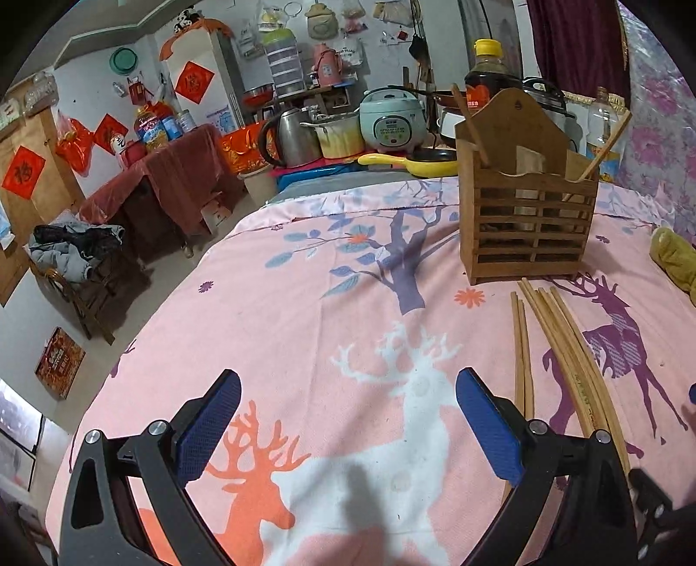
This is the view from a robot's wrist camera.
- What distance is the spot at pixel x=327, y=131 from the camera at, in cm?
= 76.7
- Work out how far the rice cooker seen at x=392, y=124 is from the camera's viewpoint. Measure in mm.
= 683
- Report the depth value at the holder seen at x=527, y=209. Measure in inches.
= 7.9
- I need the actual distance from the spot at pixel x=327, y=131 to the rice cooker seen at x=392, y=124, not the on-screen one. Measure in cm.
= 22.0
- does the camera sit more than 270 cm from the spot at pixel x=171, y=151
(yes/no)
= No
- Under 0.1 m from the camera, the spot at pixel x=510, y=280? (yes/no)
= No
